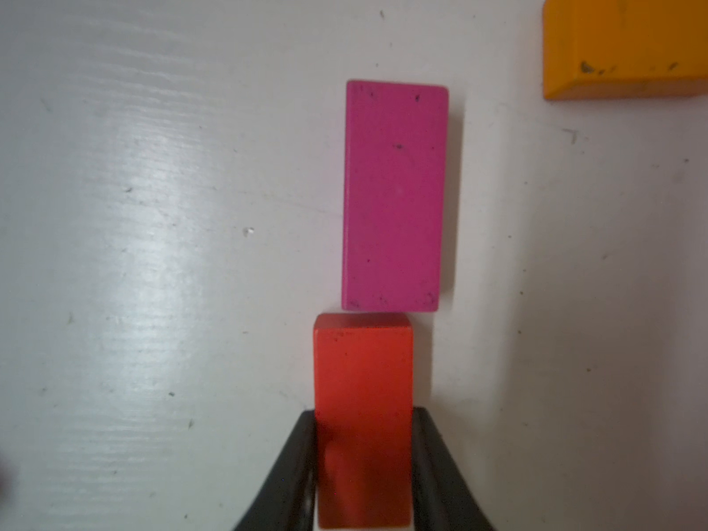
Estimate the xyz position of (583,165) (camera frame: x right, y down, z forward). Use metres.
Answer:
(0.078, -0.032, 0.099)

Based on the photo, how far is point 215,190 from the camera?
0.094m

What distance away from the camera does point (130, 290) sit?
9.6 centimetres

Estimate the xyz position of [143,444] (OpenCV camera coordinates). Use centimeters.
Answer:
(-7.2, 5.7, 10.3)

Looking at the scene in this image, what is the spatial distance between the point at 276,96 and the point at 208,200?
0.121 feet

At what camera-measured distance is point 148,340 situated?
9.8 cm

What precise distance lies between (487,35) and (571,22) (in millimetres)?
22

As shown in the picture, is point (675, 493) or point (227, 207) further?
point (675, 493)

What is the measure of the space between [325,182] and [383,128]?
0.96 inches

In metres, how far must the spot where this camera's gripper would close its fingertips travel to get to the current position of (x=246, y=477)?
0.047

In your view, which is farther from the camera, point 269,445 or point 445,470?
point 269,445

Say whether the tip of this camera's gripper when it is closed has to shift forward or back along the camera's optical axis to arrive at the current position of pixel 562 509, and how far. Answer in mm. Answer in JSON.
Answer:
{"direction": "forward", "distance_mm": 21}

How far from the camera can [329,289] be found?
10.0 centimetres

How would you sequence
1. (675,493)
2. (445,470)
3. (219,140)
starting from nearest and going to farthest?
(445,470)
(219,140)
(675,493)

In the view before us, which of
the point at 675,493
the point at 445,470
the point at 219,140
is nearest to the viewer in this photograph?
the point at 445,470

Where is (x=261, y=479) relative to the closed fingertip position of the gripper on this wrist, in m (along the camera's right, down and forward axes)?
(-0.035, 0.022, 0.012)

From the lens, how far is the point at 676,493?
11.9 cm

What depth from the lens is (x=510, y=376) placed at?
0.354ft

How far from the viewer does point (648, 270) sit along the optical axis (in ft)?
0.345

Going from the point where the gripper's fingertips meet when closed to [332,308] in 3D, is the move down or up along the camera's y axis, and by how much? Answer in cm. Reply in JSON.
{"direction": "up", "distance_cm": 3.6}

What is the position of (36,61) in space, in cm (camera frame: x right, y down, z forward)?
(-9.2, -5.5, 8.7)

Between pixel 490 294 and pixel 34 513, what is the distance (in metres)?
0.170

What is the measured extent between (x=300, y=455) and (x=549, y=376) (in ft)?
0.300

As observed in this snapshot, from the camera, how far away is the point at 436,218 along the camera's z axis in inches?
3.36

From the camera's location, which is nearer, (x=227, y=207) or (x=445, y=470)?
(x=445, y=470)

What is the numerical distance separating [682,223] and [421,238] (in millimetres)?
98

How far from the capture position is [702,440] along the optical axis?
11.7cm
